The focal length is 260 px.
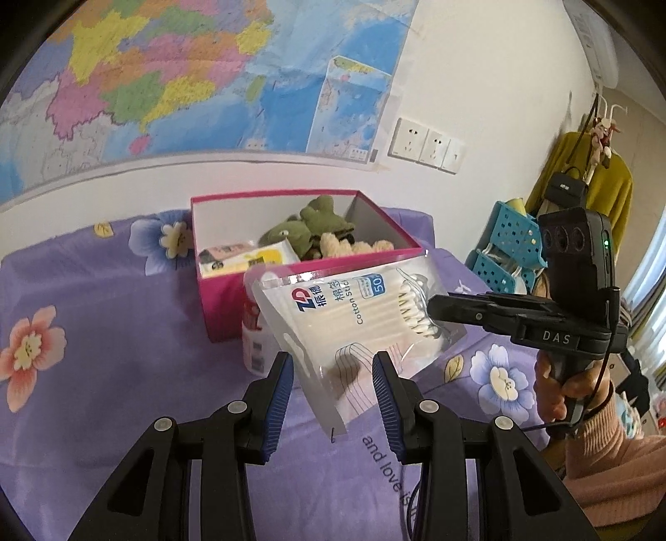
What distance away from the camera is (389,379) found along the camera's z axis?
9.0cm

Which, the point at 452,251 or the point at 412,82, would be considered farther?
the point at 452,251

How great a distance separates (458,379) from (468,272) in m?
0.317

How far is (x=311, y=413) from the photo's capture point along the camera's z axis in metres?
0.227

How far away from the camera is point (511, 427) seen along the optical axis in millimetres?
57

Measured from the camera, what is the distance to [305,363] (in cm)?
11.8

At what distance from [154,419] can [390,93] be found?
0.578 metres

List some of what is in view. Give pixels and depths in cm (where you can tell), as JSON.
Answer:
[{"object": "clear cotton swab pack", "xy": [358, 325]}, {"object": "red label", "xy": [254, 333], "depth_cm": 20.4}, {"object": "purple floral bedsheet", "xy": [104, 333]}, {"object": "colourful wall map", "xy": [187, 75]}]

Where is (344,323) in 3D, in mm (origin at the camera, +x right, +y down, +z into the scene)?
(5, 16, 128)

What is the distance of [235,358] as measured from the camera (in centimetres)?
25.1

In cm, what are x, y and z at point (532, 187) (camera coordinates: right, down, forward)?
(87.3, -45.7, 82.4)

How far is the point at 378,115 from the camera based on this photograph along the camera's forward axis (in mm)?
386

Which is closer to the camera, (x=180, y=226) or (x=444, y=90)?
(x=180, y=226)

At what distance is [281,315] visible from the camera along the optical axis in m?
0.123

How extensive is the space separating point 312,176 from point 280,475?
0.435 meters

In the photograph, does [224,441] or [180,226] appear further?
[180,226]

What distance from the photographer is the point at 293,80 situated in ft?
0.955

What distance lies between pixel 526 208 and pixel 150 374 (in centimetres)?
135.3
